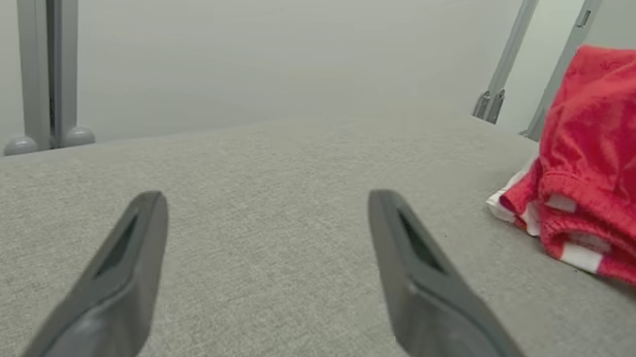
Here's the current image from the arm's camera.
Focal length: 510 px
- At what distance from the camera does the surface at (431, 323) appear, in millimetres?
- 78 mm
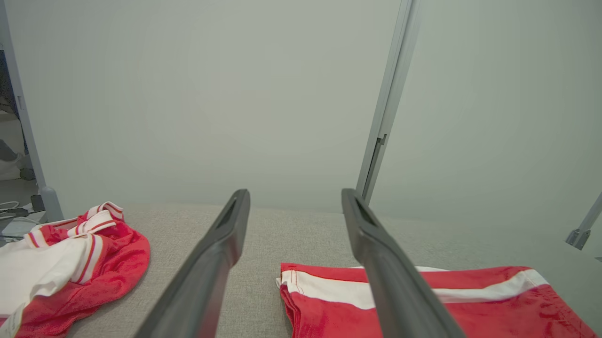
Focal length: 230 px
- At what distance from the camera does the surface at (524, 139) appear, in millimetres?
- 760 mm
